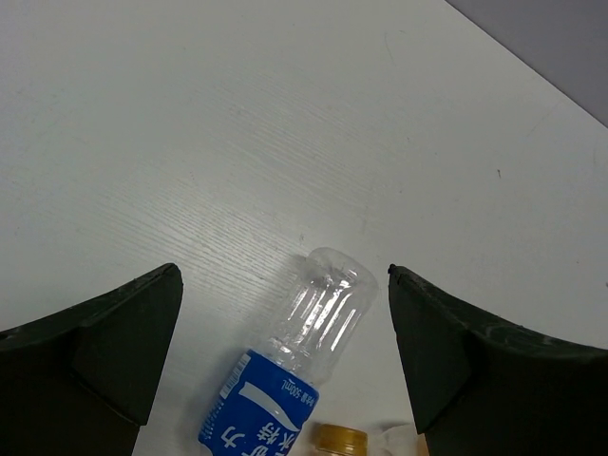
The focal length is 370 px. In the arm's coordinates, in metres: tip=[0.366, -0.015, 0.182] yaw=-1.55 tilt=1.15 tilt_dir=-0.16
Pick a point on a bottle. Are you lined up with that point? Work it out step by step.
Bottle: at (269, 396)
Spot straight below the gripper: (215, 297)
Offset right in the picture ≈ 0.029 m
Offset up in the picture ≈ -0.068 m
Picture right, in the arm's axes = (cos(yaw), sin(yaw)) = (cos(-1.55), sin(-1.55)) = (0.021, -1.000)
Picture up, in the arm's axes = (-sin(yaw), cos(yaw)) = (1.000, 0.021)
Move = offset right × picture right + offset up × picture up = 0.029 × (0.021, -1.000) + (-0.068) × (1.000, 0.021) = (-0.067, -0.030) m
New position = tip + move = (0.366, -0.015) + (-0.067, -0.030) = (0.299, -0.045) m
Length of the move = √((-0.067)² + (-0.030)²) = 0.073 m
Lined up (within 0.02 m)? 0.073 ≥ 0.02, so no
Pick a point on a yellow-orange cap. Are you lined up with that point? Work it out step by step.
Yellow-orange cap: at (334, 439)
Spot straight below the gripper: (215, 297)
Offset right in the picture ≈ 0.090 m
Offset up in the picture ≈ -0.108 m
Picture right, in the arm's axes = (cos(yaw), sin(yaw)) = (cos(-1.55), sin(-1.55)) = (0.021, -1.000)
Picture up, in the arm's axes = (-sin(yaw), cos(yaw)) = (1.000, 0.021)
Move = offset right × picture right + offset up × picture up = 0.090 × (0.021, -1.000) + (-0.108) × (1.000, 0.021) = (-0.106, -0.092) m
New position = tip + move = (0.366, -0.015) + (-0.106, -0.092) = (0.260, -0.107) m
Length of the move = √((-0.106)² + (-0.092)²) = 0.140 m
Lined up (within 0.02 m)? 0.140 ≥ 0.02, so no
